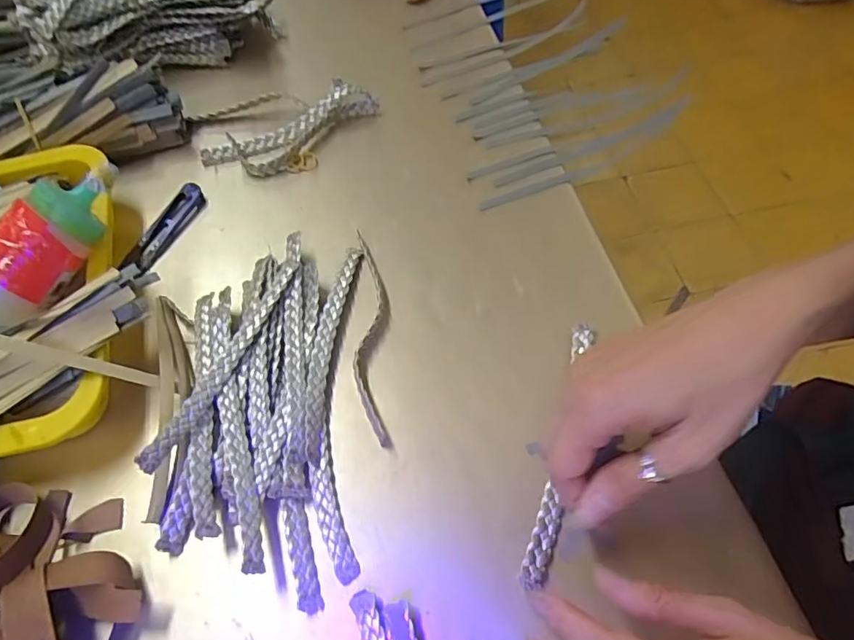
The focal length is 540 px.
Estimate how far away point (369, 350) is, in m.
0.360
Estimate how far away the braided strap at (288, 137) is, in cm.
46.3
